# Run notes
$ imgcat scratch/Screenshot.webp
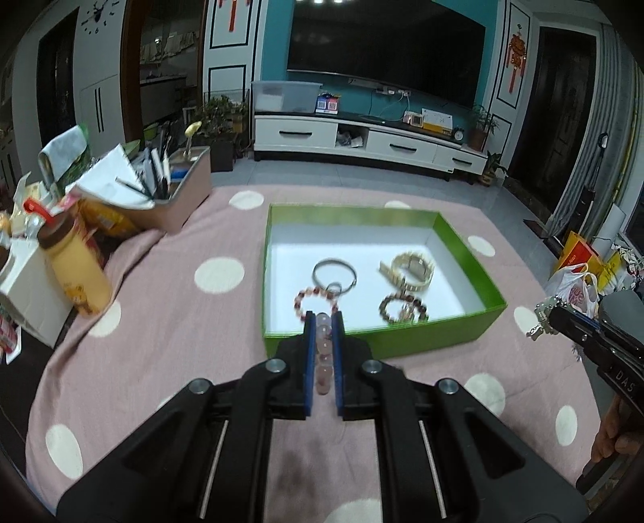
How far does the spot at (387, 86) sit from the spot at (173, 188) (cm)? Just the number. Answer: 198.9
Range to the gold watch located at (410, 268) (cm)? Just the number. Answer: 35.8
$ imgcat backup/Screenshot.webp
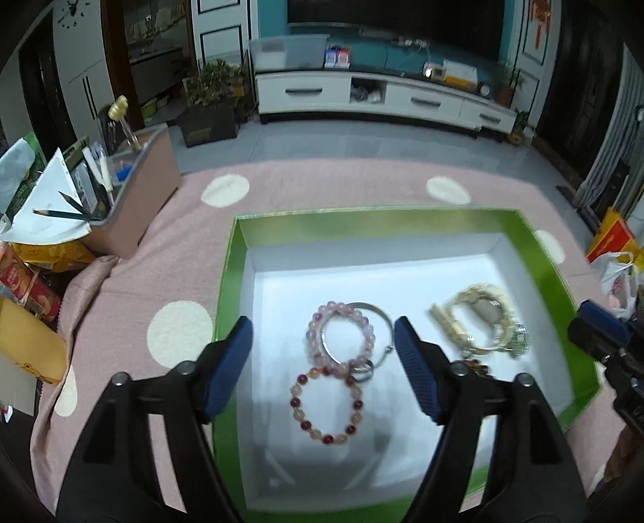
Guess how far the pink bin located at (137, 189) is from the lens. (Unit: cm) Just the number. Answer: 23.7
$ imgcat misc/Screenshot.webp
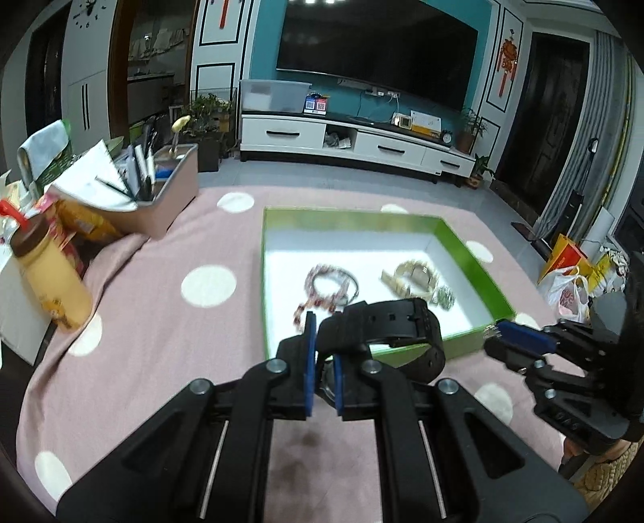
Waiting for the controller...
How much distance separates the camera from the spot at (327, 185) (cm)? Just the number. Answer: 158.0
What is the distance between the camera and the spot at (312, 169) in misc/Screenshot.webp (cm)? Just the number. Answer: 176.2
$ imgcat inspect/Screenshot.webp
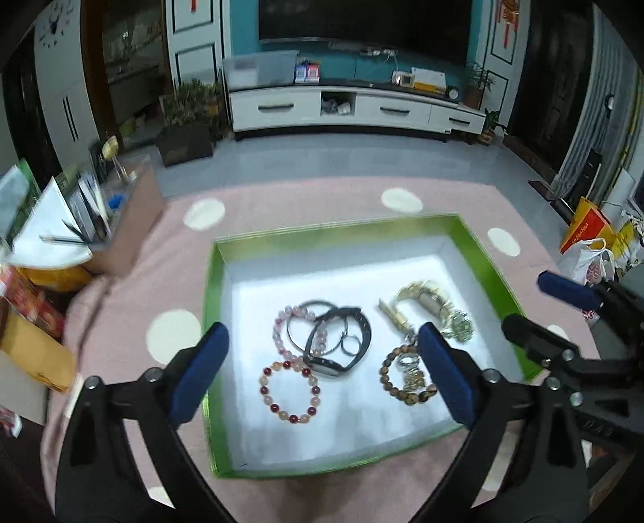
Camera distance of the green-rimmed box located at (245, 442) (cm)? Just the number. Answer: 16.2
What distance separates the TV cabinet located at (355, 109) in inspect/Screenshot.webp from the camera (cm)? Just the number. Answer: 149.1
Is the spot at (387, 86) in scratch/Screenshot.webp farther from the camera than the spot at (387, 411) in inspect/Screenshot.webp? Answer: Yep
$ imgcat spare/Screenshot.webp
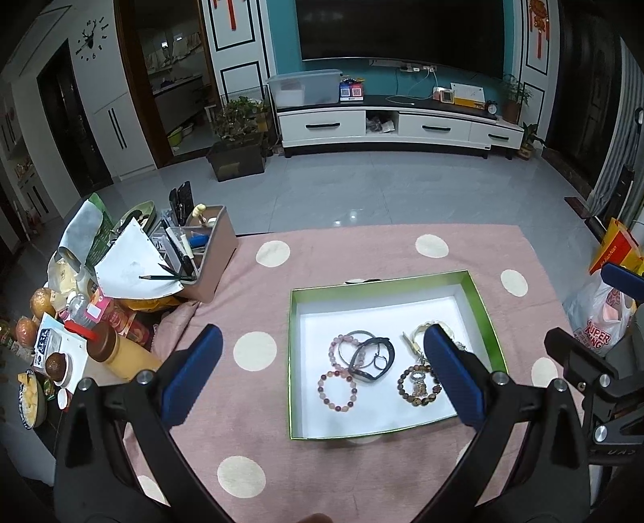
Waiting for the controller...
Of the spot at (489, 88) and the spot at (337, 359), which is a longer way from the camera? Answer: spot at (489, 88)
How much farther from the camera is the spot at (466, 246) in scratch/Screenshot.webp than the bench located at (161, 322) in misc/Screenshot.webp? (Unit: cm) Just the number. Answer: 8.2
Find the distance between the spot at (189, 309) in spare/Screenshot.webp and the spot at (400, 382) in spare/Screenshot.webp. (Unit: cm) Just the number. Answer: 37.5
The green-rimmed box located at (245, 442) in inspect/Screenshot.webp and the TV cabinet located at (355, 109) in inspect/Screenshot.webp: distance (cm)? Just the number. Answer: 179.6
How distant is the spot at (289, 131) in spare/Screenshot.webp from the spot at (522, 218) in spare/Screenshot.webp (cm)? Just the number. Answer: 167.1
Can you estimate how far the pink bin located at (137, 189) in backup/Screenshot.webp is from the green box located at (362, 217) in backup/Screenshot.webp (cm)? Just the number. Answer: 27.0
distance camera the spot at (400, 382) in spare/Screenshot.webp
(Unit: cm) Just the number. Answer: 30.2
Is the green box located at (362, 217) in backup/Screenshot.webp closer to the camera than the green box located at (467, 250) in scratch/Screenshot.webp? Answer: Yep
